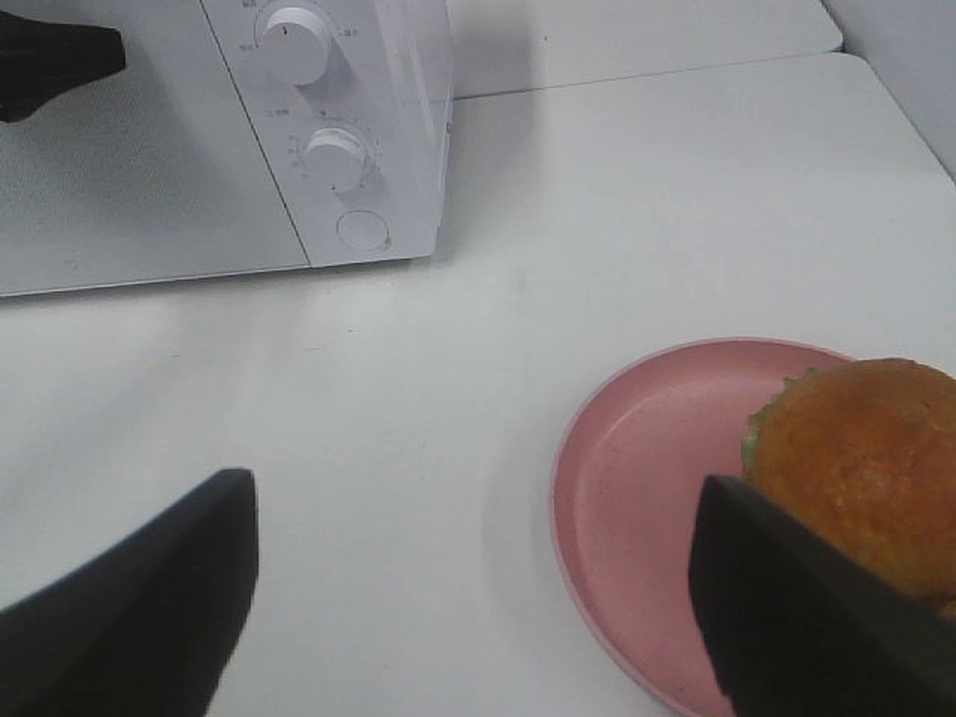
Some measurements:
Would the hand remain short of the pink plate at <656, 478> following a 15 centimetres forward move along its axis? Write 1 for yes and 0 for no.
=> 1
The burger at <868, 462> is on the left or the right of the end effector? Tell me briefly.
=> Going by the photo, right.
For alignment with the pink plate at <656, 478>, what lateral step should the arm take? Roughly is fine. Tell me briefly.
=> It comes to 10 centimetres to the right.
